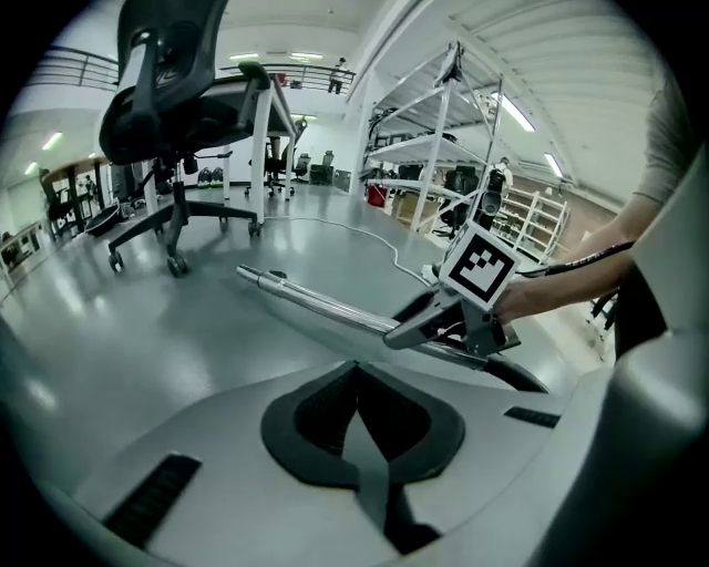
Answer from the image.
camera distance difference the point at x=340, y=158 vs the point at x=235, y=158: 100.7 in
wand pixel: x=316, y=306
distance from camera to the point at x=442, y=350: 8.8 in
